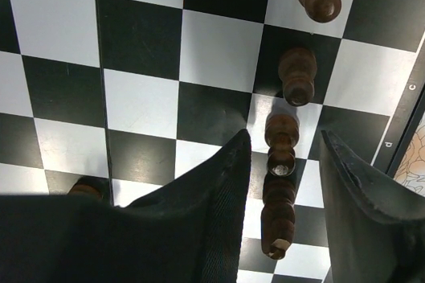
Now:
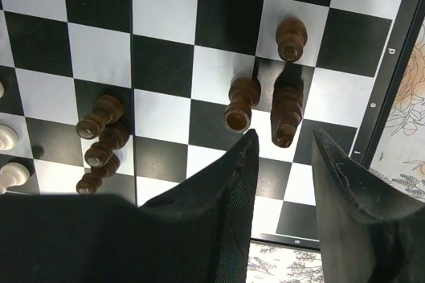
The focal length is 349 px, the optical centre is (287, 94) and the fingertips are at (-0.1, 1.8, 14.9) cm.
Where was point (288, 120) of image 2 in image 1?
[280, 231]
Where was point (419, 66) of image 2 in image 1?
[416, 147]
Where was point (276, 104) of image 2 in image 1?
[268, 204]
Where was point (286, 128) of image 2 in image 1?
[279, 242]
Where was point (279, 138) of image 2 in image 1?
[271, 253]
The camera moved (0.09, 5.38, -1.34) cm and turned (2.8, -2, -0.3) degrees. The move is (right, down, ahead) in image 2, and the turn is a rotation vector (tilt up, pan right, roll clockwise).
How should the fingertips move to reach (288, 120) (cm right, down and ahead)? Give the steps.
In image 1: (280, 231)
Lens distortion: small
With the camera's turn undone = (280, 231) rotated by (-2.8, 2, 0.3) degrees = (291, 251)
Shift in y = 251 - 120 = 131 px
Pixels from centre = 251 - 94 = 157 px
Depth = (focal length · move down - pixels from centre · move ahead) / shift = (349 · 5.38 - 157 · (-1.34)) / 131 = (1877.62 - (-210.38)) / 131 = 2088 / 131 = 15.9 cm
Right of the camera = (x - centre x) · depth / focal length = (288 - 287) · 15.9 / 349 = 0.0 cm
Down from the camera = (y - centre y) · depth / focal length = (120 - 94) · 15.9 / 349 = 1.2 cm
Offset = (right, down, depth) - fingertips = (0.0, 1.2, 15.9) - (-0.1, 1.8, 14.9) = (0.1, -0.6, 1.0) cm
Between the fingers? maybe
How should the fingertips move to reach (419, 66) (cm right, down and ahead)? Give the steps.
In image 1: (416, 147)
Lens distortion: small
With the camera's turn undone = (416, 147) rotated by (-2.8, 2, 0.3) degrees = (431, 166)
Shift in y = 166 - 66 = 100 px
Pixels from centre = 166 - 94 = 72 px
Depth = (focal length · move down - pixels from centre · move ahead) / shift = (349 · 5.38 - 72 · (-1.34)) / 100 = (1877.62 - (-96.48)) / 100 = 1974.1 / 100 = 19.7 cm
Right of the camera = (x - centre x) · depth / focal length = (419 - 287) · 19.7 / 349 = 7.5 cm
Down from the camera = (y - centre y) · depth / focal length = (66 - 94) · 19.7 / 349 = -1.6 cm
Offset = (right, down, depth) - fingertips = (7.5, -1.6, 19.7) - (-0.1, 1.8, 14.9) = (7.6, -3.4, 4.8) cm
Between the fingers? no
